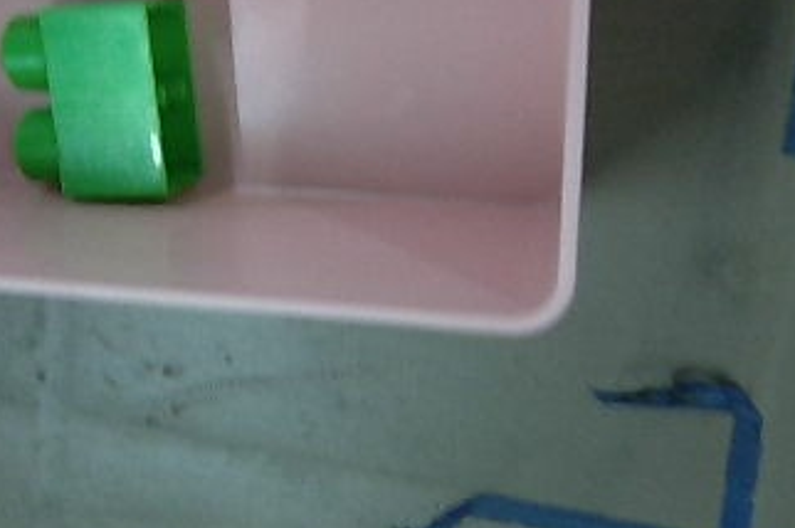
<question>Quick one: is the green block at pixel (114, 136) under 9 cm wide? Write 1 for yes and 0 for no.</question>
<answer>1</answer>
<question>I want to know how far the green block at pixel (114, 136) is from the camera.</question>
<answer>37 cm</answer>
